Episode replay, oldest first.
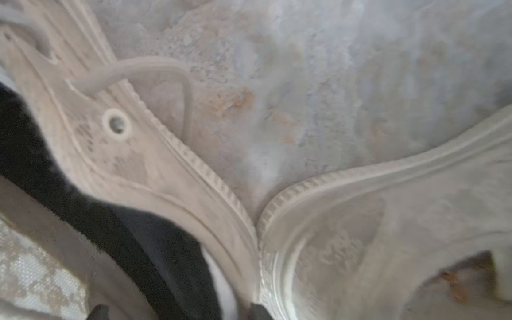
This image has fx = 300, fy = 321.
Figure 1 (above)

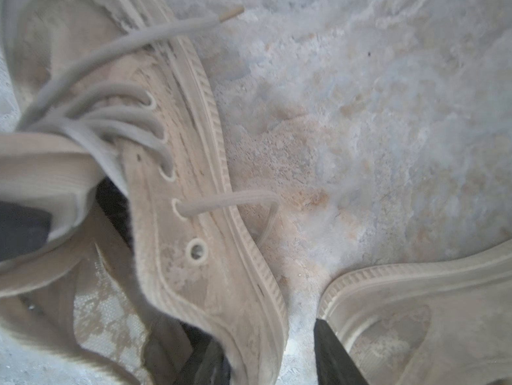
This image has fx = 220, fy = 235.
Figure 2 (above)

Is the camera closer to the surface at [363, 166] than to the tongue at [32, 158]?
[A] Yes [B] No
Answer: B
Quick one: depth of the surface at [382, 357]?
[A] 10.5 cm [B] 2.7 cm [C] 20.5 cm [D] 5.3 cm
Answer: A
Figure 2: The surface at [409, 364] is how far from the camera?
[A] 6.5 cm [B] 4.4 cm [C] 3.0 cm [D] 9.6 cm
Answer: D
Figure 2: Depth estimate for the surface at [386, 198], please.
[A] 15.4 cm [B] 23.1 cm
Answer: A
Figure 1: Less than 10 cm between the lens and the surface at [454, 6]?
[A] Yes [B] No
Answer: B
